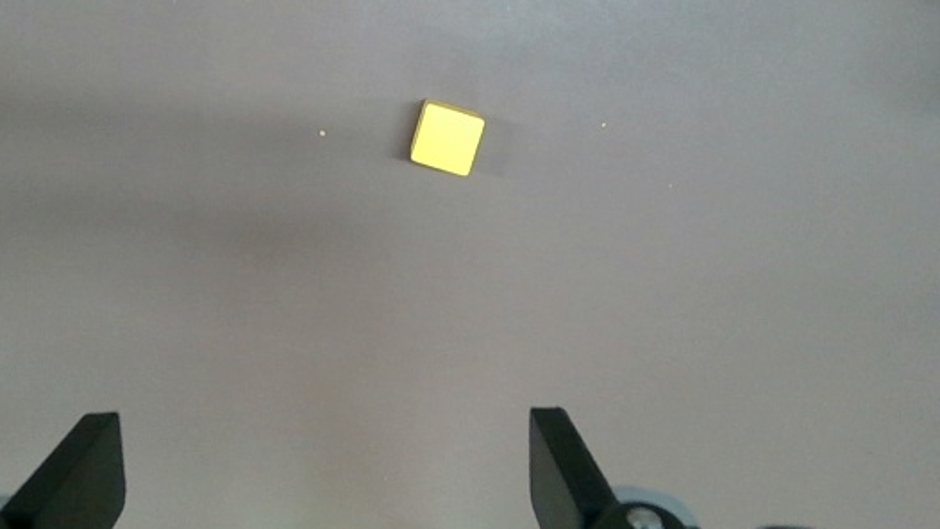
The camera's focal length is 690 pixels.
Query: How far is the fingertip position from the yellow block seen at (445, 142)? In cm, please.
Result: approx 42.2 cm
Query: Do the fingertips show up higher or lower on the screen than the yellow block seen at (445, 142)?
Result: lower
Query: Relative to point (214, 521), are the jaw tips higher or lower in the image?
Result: higher
